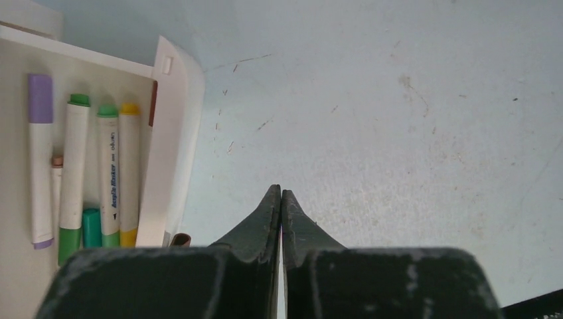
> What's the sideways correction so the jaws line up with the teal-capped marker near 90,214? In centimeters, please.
Probably 14.0 centimeters to the left.
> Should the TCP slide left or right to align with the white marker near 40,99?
Hmm, left.
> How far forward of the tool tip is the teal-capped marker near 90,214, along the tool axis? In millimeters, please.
Approx. 21 millimeters.
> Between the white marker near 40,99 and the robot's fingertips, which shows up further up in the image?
The white marker near 40,99 is further up in the image.
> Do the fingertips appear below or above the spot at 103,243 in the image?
In the image, the fingertips are above the spot at 103,243.
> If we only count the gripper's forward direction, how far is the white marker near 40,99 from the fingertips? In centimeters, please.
Something like 6.4 centimeters.
